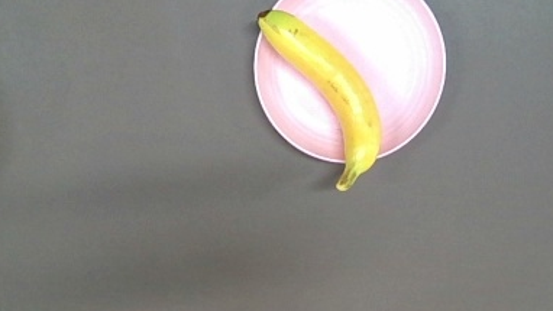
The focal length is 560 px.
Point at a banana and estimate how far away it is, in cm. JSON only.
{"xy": [303, 48], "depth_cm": 54.8}
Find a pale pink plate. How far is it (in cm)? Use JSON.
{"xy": [364, 9], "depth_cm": 58.1}
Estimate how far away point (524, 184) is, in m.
0.63
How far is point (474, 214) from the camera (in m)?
0.64
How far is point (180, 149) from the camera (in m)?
0.62
